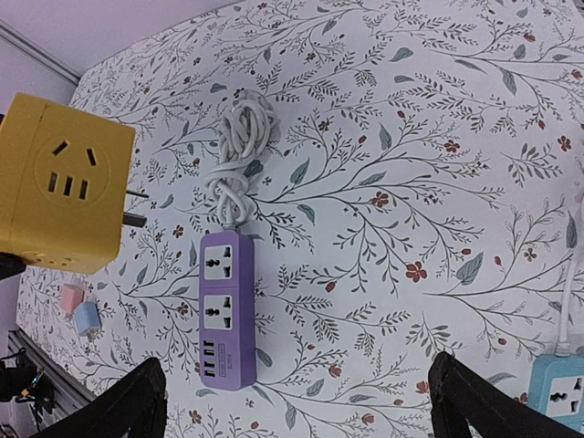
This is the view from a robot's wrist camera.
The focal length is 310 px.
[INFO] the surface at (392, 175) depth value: 289 millimeters
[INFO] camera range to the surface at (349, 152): 313 millimeters
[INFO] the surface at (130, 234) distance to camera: 410 millimeters
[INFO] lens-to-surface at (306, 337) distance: 280 millimeters
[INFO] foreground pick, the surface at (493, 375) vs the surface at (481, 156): the surface at (493, 375)
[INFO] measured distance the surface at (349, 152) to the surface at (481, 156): 135 millimeters
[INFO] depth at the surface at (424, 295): 250 millimeters
